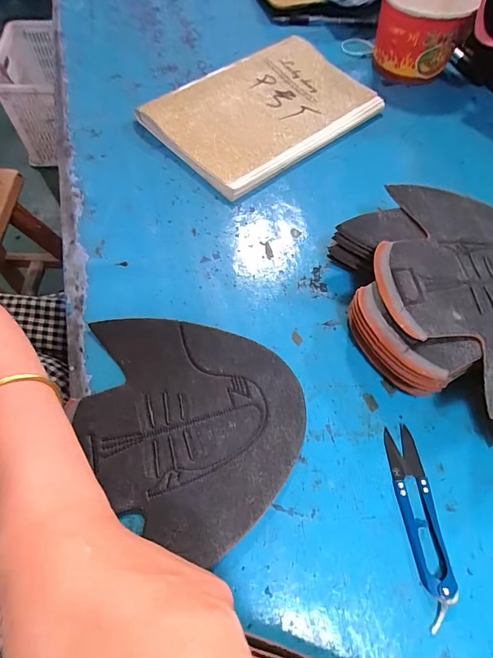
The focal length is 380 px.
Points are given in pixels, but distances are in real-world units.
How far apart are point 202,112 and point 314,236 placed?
21.4 cm

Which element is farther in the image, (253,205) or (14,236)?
(14,236)

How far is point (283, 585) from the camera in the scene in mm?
237

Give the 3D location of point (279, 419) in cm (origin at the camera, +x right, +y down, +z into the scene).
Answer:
(2.5, 6.7, 28.2)

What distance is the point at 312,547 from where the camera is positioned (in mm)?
248

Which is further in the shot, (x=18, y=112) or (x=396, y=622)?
(x=18, y=112)

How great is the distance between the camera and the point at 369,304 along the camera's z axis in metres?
0.291

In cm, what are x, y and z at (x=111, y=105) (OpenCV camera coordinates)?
(-18.1, -30.0, 50.7)

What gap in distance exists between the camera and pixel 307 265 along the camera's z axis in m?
0.359

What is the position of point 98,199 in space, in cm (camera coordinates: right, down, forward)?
(-15.7, -13.7, 40.0)

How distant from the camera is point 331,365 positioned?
1.021ft

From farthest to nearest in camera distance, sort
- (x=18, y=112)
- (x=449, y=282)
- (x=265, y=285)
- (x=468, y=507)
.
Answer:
(x=18, y=112) → (x=265, y=285) → (x=449, y=282) → (x=468, y=507)

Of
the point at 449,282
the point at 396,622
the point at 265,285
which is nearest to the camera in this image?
the point at 396,622

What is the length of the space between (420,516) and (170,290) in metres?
0.261

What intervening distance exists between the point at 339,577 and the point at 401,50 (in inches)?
23.36

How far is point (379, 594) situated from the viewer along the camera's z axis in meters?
0.235

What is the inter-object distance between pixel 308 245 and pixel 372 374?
14.2 centimetres

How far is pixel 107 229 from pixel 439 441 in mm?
352

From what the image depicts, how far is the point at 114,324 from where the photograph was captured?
31.7cm

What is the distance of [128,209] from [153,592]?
1.154 ft

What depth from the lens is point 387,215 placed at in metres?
0.320

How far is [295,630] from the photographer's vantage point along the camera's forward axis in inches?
8.91

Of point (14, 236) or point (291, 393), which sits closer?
point (291, 393)
